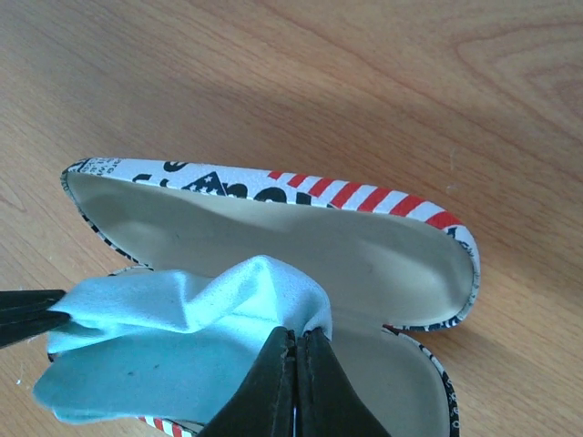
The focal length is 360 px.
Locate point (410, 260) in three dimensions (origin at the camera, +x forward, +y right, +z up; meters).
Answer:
(0.120, 0.040, -0.015)

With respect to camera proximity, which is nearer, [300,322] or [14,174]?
[300,322]

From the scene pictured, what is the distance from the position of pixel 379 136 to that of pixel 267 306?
7.5cm

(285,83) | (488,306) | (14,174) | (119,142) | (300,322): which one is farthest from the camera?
(14,174)

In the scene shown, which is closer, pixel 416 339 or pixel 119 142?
pixel 416 339

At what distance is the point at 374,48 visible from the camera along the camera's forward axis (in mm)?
132

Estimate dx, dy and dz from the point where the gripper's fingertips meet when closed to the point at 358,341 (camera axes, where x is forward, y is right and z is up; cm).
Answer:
(3.3, 2.3, -1.2)

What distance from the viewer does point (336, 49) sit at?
0.453ft

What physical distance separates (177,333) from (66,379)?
43 millimetres

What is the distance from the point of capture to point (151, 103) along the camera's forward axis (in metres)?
0.18

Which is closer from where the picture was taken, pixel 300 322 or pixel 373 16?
pixel 300 322

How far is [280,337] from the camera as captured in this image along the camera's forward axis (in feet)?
0.27

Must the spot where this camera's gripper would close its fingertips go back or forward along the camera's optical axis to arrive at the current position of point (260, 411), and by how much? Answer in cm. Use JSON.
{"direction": "back", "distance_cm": 4.1}

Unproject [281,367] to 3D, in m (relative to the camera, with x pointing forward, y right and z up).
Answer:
(0.069, -0.002, -0.029)

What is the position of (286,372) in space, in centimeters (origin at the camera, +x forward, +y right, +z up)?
(6.8, -0.1, -3.0)

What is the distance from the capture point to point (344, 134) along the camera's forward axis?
0.456 feet

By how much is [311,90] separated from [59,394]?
0.15 m

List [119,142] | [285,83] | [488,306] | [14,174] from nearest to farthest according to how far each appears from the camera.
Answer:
1. [488,306]
2. [285,83]
3. [119,142]
4. [14,174]

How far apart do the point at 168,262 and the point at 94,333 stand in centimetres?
4.7

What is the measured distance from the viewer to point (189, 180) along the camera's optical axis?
0.12 m

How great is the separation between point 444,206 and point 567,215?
0.04 metres

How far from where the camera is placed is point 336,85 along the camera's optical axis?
139mm

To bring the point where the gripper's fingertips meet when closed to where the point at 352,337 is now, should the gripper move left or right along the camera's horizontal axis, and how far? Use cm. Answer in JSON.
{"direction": "right", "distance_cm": 2.1}

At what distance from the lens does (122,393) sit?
12.5 centimetres

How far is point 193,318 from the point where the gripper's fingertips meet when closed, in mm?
41

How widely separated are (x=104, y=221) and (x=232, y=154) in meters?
0.07

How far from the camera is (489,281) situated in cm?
12.2
